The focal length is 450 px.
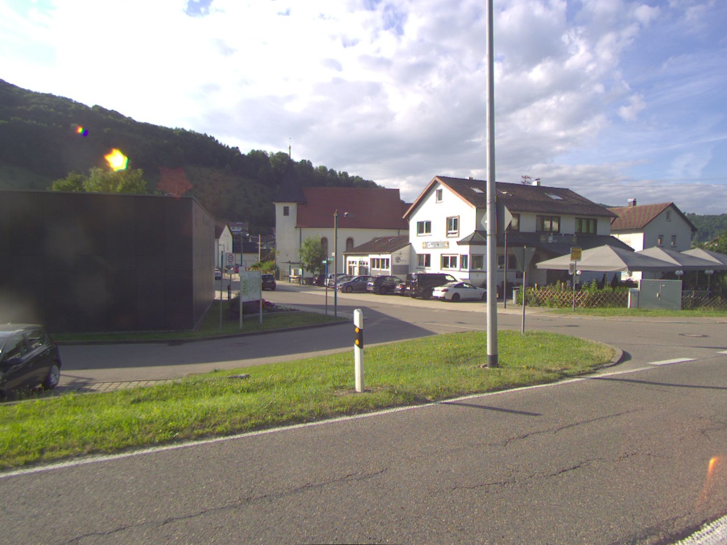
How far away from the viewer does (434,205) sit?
135ft

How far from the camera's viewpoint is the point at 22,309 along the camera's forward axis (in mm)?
17865

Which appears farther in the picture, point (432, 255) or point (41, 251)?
point (432, 255)

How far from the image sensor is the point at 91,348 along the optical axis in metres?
14.4

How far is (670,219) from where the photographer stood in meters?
51.1

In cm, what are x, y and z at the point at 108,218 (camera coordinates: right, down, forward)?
(-1076, -218, 1855)

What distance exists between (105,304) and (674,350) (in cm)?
1970

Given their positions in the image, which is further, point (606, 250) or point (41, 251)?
point (606, 250)

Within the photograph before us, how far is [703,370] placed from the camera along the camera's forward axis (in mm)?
7676

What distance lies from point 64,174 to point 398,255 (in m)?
47.2

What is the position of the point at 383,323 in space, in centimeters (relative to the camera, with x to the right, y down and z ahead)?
(81, 198, 1816)

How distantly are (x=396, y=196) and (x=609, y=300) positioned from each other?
160 ft

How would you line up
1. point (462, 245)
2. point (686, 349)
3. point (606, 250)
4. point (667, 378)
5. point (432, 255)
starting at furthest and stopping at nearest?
point (432, 255), point (462, 245), point (606, 250), point (686, 349), point (667, 378)

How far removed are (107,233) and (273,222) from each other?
5182 cm

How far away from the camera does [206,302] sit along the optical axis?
90.8 ft

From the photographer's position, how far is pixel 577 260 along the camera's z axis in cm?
2785

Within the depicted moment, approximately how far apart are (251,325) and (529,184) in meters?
35.8

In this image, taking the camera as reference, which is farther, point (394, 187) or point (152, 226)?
point (394, 187)

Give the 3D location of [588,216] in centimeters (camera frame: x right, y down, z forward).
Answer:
(2107, -505, 4256)

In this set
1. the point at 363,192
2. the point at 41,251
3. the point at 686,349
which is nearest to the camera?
the point at 686,349

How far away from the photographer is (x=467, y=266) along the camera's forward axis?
3543cm

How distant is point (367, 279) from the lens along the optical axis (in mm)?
40123

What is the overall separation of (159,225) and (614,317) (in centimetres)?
2007
